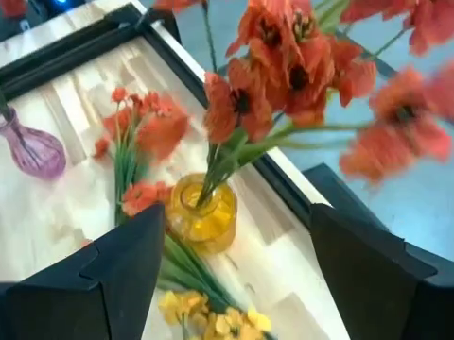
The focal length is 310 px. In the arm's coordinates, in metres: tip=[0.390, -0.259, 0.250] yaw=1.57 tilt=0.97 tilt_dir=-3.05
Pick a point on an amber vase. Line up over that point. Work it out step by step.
Amber vase: at (203, 225)
Going straight down, the gripper lands at: (258, 317)
Offset right in the picture ~ -0.044 m
Offset up in the picture ~ 0.070 m
Picture right, in the arm's axes = (cos(yaw), sin(yaw)) = (cos(1.57), sin(1.57)) = (0.001, 1.000)
Picture up, in the arm's axes = (-sin(yaw), cos(yaw)) = (-1.000, 0.001)
Move = offset right * picture right + offset up * picture up = -0.044 * (0.001, 1.000) + 0.070 * (-1.000, 0.001) = (-0.070, -0.044) m
New position = tip + move = (0.390, -0.259) + (-0.070, -0.044) = (0.320, -0.303) m
Distance to move = sqrt((-0.070)**2 + (-0.044)**2) = 0.083 m
Lined up already (within 0.02 m)? 0.083 >= 0.02, so no
